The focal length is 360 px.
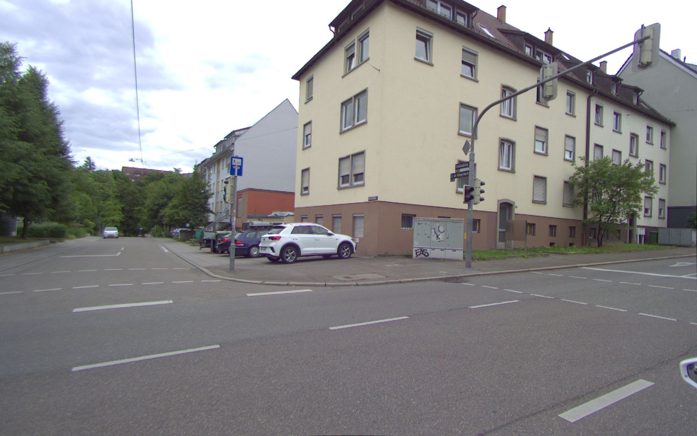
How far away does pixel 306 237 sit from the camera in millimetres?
14489

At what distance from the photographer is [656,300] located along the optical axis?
731cm

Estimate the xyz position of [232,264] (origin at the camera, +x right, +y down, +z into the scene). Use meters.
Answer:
(-4.32, 1.54, 12.96)

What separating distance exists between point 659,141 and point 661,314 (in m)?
34.5

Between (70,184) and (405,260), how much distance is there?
27.5 m

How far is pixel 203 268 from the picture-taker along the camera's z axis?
12.5 meters

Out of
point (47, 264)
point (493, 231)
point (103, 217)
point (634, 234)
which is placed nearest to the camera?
point (47, 264)

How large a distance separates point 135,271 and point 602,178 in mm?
25006

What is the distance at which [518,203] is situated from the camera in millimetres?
21150

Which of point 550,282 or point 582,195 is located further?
point 582,195

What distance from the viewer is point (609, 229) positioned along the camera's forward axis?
89.4 ft

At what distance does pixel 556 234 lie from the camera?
76.4 feet

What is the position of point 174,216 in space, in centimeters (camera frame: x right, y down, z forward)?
(-2185, -45, 4414)

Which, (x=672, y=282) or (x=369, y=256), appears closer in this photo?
(x=672, y=282)

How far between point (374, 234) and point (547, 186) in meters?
13.5

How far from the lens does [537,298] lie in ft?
24.7

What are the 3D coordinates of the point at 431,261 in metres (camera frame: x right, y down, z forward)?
(3.02, 1.46, 13.47)

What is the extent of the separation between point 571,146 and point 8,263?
99.3ft

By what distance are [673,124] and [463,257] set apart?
32.4m

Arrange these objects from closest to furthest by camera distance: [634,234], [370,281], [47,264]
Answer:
[370,281]
[47,264]
[634,234]

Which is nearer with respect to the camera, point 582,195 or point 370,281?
point 370,281

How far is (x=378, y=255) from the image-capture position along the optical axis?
1525 cm

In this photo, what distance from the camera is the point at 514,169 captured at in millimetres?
20914
